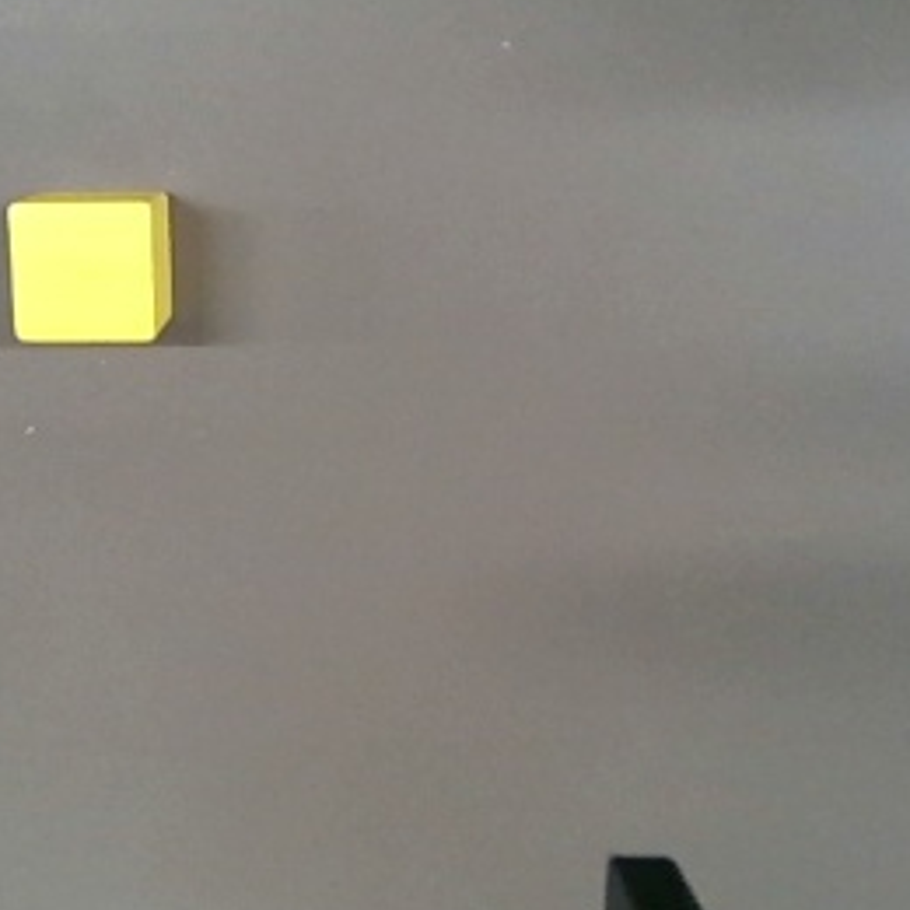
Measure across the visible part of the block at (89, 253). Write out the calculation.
Physical size ≈ 5.2 cm
Opposite edges: (89, 194), (89, 344)
Size in pixels = 344 - 194 = 150 px
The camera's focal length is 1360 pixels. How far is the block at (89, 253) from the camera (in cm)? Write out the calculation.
Depth = focal length · physical size / size in pixels = 1360 · 5.2 / 150 = 47.1 cm
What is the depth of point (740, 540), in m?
0.538
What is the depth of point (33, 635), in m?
0.557
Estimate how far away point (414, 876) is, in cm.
57.6
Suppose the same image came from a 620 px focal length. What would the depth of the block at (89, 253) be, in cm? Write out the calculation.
Depth = focal length · physical size / size in pixels = 620 · 5.2 / 150 = 21.5 cm
